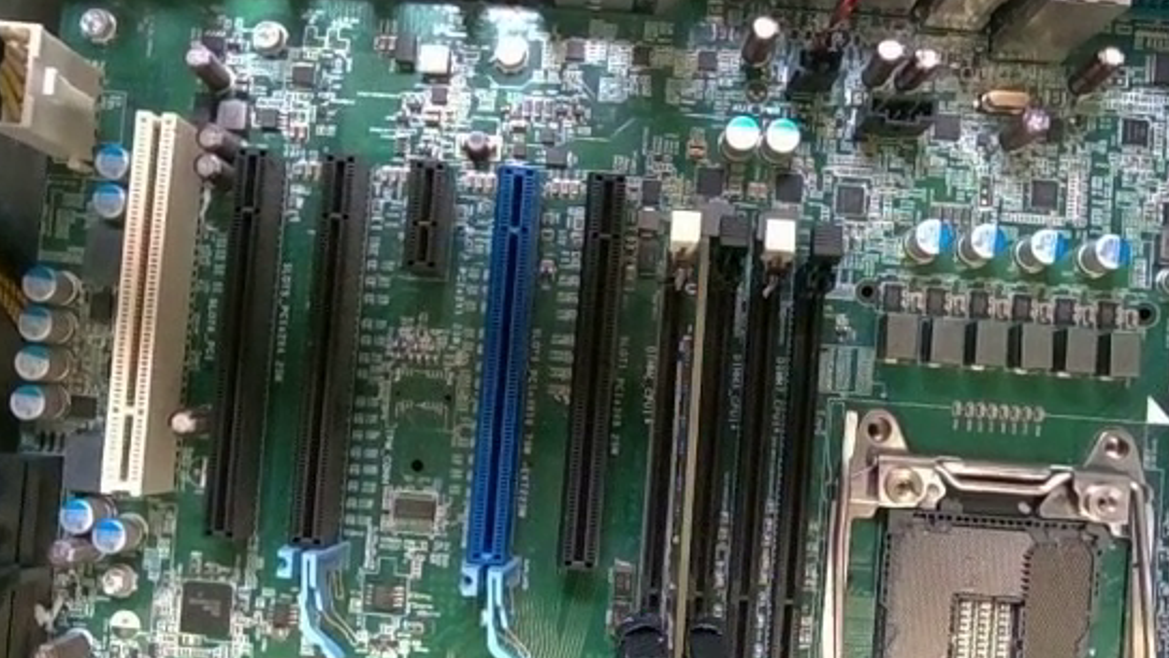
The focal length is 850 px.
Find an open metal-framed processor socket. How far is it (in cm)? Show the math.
Location: (991, 618)
Edge pixels: (826, 593), (1154, 618)
Span in pixels = sqrt((1154 - 826)^2 + (618 - 593)^2) = 329 px
Real span ≈ 7.5 cm
Distance from the camera = focal length * real span / span in pixels = 850 * 7.5 / 329 = 19.4 cm
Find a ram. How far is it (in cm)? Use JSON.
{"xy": [684, 424], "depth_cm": 19.5}
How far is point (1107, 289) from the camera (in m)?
0.20
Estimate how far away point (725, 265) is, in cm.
19.2
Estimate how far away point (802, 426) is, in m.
0.20
